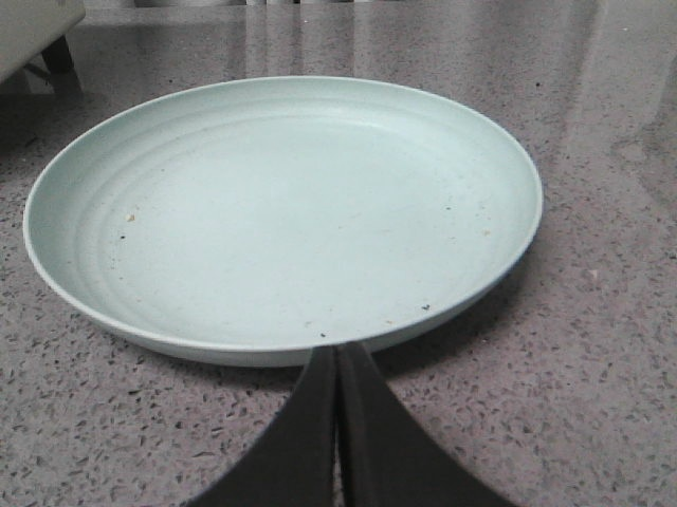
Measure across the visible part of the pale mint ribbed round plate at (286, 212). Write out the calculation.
Actual size ≈ 18.3 cm
Edge pixels: (23, 234), (543, 208)
Size in the image = √((543 − 23)² + (234 − 208)²) = 521 px
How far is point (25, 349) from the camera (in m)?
0.18
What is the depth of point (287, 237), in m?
0.22
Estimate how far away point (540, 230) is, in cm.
22.7
